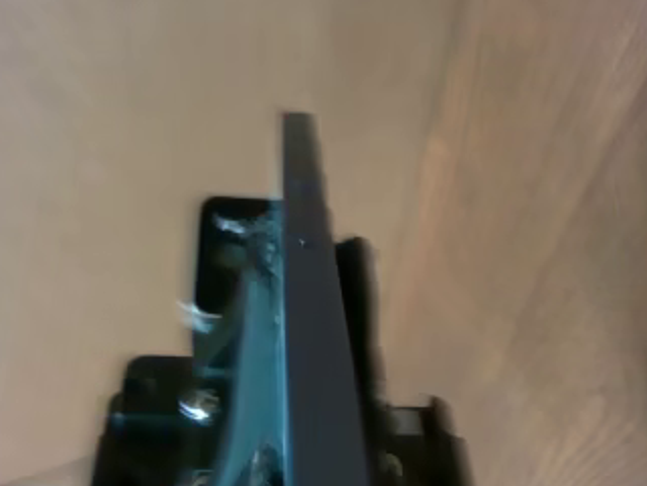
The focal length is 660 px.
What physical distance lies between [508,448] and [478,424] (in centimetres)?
4.9

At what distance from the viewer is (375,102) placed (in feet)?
1.702

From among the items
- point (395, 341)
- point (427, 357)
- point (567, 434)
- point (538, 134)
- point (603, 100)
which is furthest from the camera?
point (395, 341)

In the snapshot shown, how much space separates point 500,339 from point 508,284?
0.209ft

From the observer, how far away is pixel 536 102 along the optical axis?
1.380ft

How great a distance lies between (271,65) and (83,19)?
0.414 ft

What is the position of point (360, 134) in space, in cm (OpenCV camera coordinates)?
(3.2, -8.9, 54.1)

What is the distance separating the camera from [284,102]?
0.483 meters

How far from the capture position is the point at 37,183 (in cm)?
45.1

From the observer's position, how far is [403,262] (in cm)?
69.0

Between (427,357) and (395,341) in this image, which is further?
(395,341)

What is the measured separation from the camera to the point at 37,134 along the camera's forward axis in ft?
1.388

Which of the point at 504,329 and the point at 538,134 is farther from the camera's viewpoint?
the point at 504,329

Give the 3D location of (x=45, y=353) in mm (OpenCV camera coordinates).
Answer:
(-250, 100, 598)

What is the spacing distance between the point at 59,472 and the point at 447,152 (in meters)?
0.591

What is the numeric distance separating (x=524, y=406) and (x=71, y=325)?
0.399 m

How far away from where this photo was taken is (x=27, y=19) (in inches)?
14.34

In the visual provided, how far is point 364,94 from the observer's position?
1.671ft

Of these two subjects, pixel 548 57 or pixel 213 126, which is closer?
pixel 548 57

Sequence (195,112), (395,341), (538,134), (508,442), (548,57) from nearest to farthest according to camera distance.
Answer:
(548,57) → (538,134) → (195,112) → (508,442) → (395,341)

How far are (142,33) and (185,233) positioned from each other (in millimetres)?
192

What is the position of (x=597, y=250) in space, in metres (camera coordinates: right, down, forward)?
(0.174, 0.004, 0.409)

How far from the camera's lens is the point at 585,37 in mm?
366
